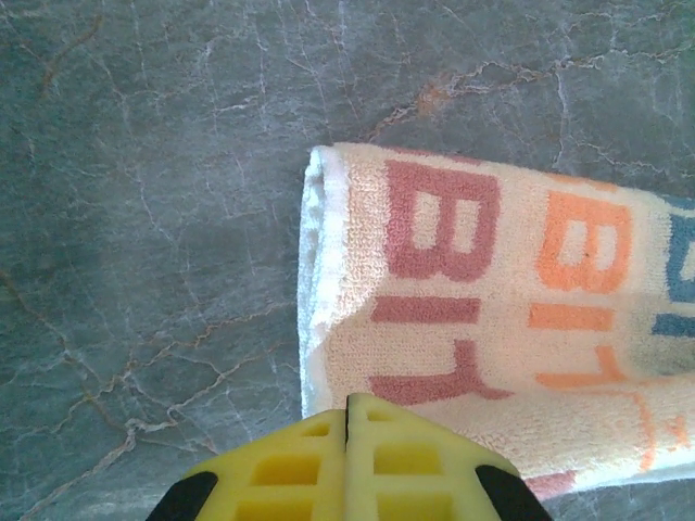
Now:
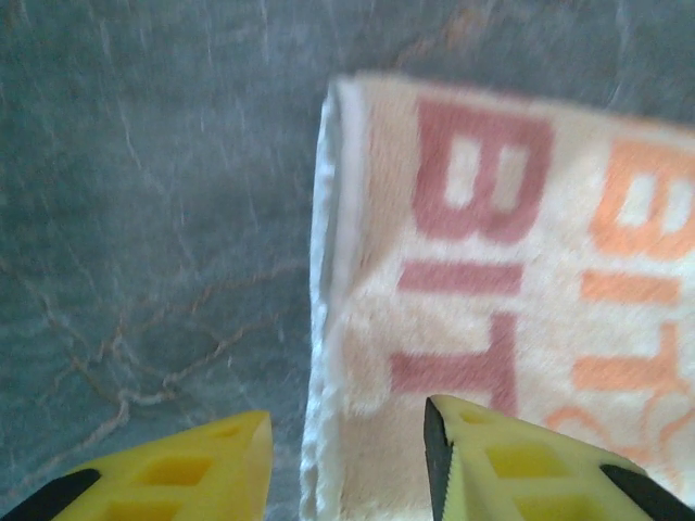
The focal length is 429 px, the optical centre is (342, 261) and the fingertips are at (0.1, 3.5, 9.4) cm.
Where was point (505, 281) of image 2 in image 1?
[465, 312]
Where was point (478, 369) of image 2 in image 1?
[449, 385]
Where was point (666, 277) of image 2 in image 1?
[600, 307]
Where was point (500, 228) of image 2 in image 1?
[459, 268]
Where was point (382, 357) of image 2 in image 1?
[362, 377]
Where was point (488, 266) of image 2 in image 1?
[450, 300]
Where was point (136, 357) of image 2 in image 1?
[143, 389]
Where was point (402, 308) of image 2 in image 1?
[377, 337]
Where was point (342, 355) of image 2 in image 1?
[327, 377]
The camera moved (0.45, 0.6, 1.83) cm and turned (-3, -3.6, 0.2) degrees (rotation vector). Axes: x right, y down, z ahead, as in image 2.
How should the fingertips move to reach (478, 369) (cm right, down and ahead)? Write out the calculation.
Same point in image 1: (449, 385)
Lens distortion: small
Corrected for the turn = (449, 385) rotated by (3, 3.6, -0.2) degrees = (477, 363)
Shift in y = 363 - 369 = -6 px, too small to triangulate
Depth ≈ 12.7 cm
Right of the camera = (x - centre x) * depth / focal length = (478 - 342) * 12.7 / 429 = 4.0 cm
Down from the camera = (y - centre y) * depth / focal length = (369 - 261) * 12.7 / 429 = 3.2 cm
From the fingertips = (right, down, depth) - fingertips = (4.0, 3.2, 12.7) - (0.1, 3.5, 9.4) = (3.9, -0.3, 3.3) cm
Between the fingers? no
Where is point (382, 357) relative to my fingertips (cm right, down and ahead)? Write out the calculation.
Same point in image 1: (362, 377)
Lens distortion: small
Corrected for the turn = (362, 377) rotated by (3, 3.6, -0.2) degrees = (389, 354)
Shift in x = 389 - 382 = 7 px, too small to triangulate
Depth ≈ 12.0 cm
Right of the camera = (x - centre x) * depth / focal length = (382 - 342) * 12.0 / 429 = 1.1 cm
Down from the camera = (y - centre y) * depth / focal length = (357 - 261) * 12.0 / 429 = 2.7 cm
From the fingertips = (right, down, depth) - fingertips = (1.1, 2.7, 12.0) - (0.1, 3.5, 9.4) = (1.0, -0.8, 2.6) cm
Between the fingers? no
